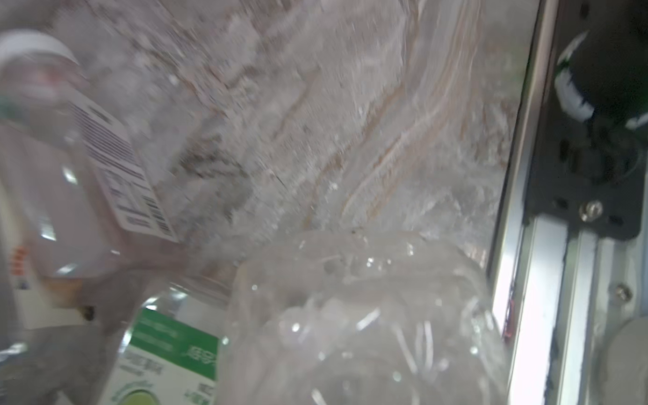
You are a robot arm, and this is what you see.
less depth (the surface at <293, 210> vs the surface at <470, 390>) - The surface at <470, 390>.
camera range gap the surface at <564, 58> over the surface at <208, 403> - 4.3 centimeters.
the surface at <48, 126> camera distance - 17.2 centimeters.
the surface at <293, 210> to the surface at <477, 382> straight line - 16.1 centimeters.
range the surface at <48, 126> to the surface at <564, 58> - 31.7 centimeters.
